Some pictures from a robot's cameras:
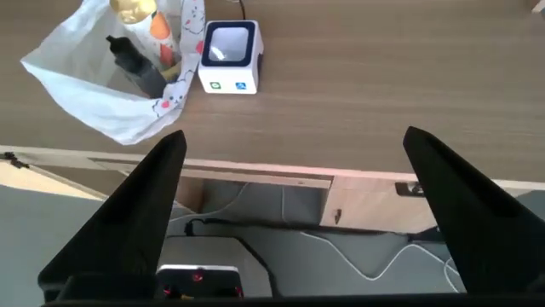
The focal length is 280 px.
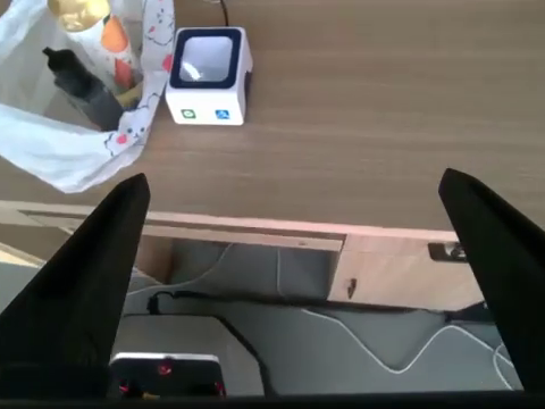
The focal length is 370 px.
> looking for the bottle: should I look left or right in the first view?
left
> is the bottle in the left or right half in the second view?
left
